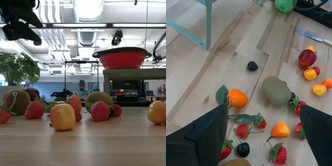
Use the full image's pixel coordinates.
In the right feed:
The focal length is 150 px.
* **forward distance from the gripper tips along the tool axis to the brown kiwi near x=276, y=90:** 7.9 inches
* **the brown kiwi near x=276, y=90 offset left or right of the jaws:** 1.7 inches to the right
